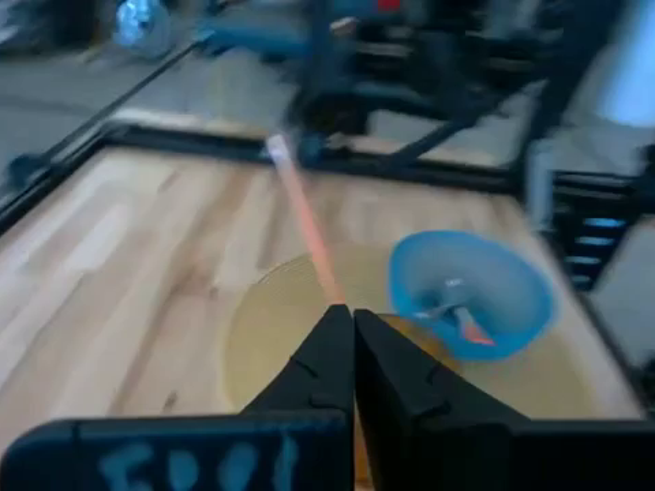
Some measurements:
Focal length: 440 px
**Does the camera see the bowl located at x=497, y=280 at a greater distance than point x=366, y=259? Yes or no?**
No.

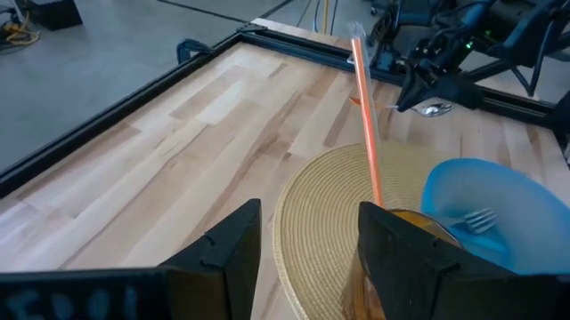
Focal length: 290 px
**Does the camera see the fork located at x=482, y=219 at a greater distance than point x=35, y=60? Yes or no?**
No.

